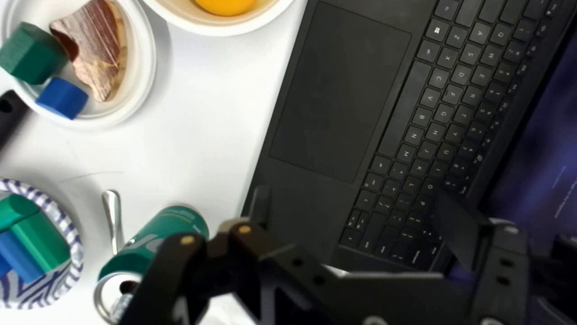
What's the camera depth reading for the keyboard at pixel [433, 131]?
~0.319 metres
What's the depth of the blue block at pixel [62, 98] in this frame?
~0.308 metres
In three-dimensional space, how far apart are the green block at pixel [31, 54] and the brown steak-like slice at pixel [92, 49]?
~0.047 metres
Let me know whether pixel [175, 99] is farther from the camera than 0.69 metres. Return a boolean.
False
